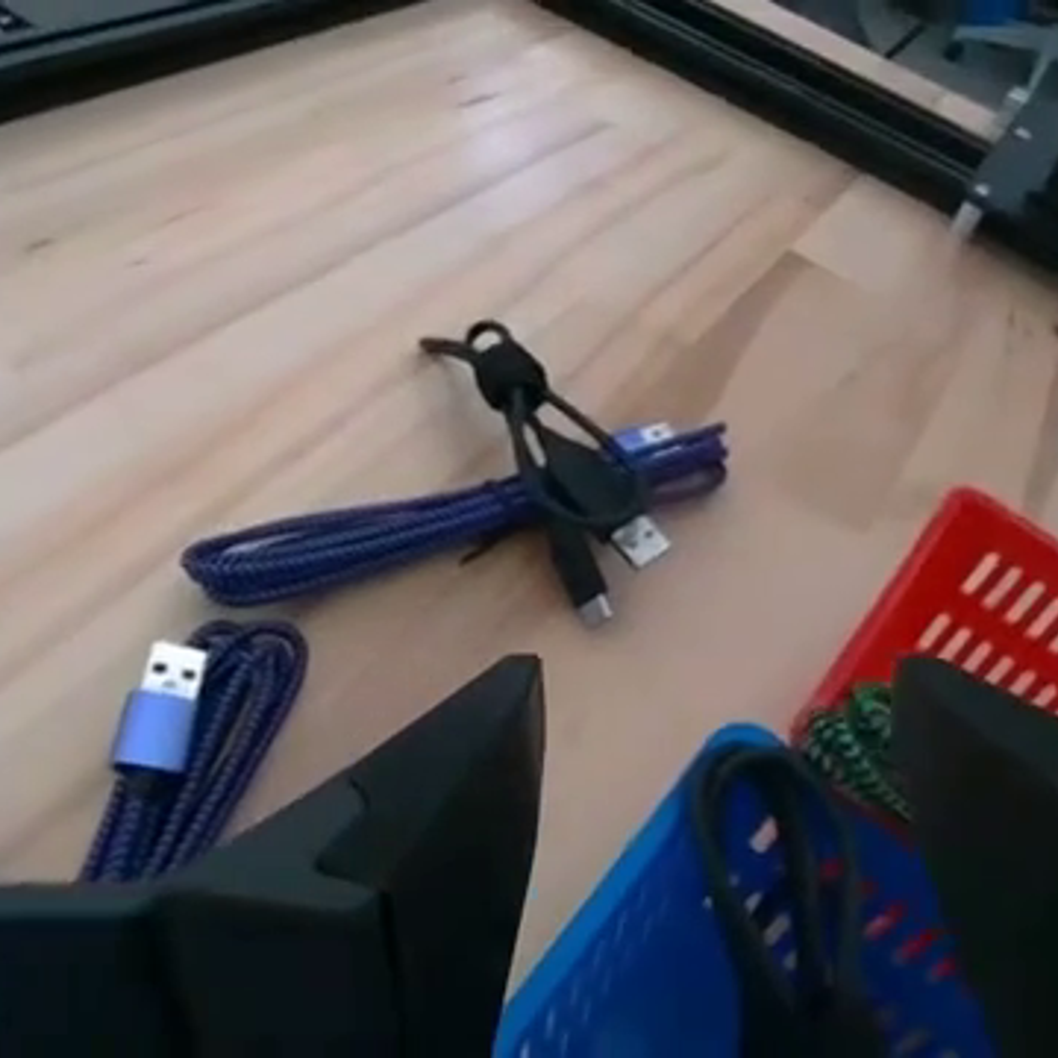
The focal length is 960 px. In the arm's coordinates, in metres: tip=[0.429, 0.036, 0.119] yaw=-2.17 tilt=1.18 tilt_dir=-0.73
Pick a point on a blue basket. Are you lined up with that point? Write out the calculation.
Blue basket: pixel (627, 994)
Spot straight below the gripper: (584, 937)
Gap right in the picture ≈ 0.023 m
Gap up in the picture ≈ 0.013 m (measured in the arm's xy plane; from this camera angle, the point appears below the landing spot)
Picture right, in the arm's axes = (cos(yaw), sin(yaw)) = (cos(-2.17), sin(-2.17)) = (-0.564, -0.826)
Picture up, in the arm's axes = (-sin(yaw), cos(yaw)) = (0.826, -0.564)
Move = gap right × picture right + gap up × picture up = 0.023 × (-0.564, -0.826) + 0.013 × (0.826, -0.564) = (-0.002, -0.026) m
New position = tip + move = (0.429, 0.036) + (-0.002, -0.026) = (0.427, 0.010) m
Distance to move = √((-0.002)² + (-0.026)²) = 0.026 m
Lined up (within 0.02 m)? 0.026 ≥ 0.02, so no
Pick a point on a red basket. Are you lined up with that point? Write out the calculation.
Red basket: pixel (1000, 603)
Spot straight below the gripper: (584, 937)
Gap right in the picture ≈ 0.116 m
Gap up in the picture ≈ 0.113 m
Picture right, in the arm's axes = (cos(yaw), sin(yaw)) = (cos(-2.17), sin(-2.17)) = (-0.564, -0.826)
Picture up, in the arm's axes = (-sin(yaw), cos(yaw)) = (0.826, -0.564)
Move = gap right × picture right + gap up × picture up = 0.116 × (-0.564, -0.826) + 0.113 × (0.826, -0.564) = (0.028, -0.160) m
New position = tip + move = (0.429, 0.036) + (0.028, -0.160) = (0.457, -0.124) m
Distance to move = √(0.028² + (-0.160)²) = 0.162 m
Lined up (within 0.02 m)? 0.162 ≥ 0.02, so no
